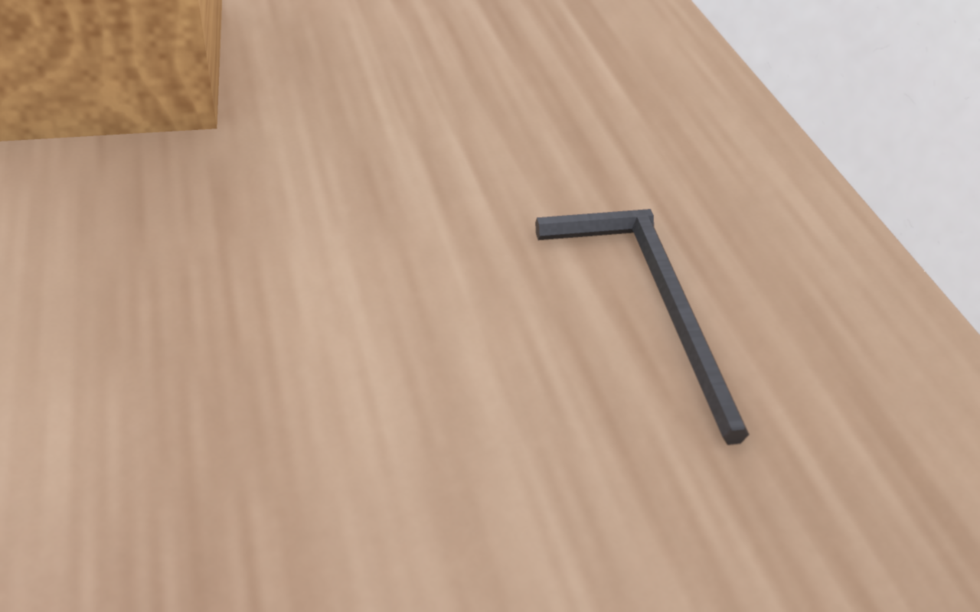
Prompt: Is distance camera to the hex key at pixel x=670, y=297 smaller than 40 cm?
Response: Yes.

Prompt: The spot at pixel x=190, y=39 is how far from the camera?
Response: About 25.4 cm.

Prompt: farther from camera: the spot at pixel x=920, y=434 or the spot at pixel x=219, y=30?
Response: The spot at pixel x=219, y=30.

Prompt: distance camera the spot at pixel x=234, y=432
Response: About 19.6 cm.

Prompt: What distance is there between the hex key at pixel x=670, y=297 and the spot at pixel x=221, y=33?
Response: About 15.2 cm.

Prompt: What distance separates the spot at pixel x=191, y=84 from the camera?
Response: About 26.1 cm.

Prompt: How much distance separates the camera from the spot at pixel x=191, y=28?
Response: About 25.2 cm.

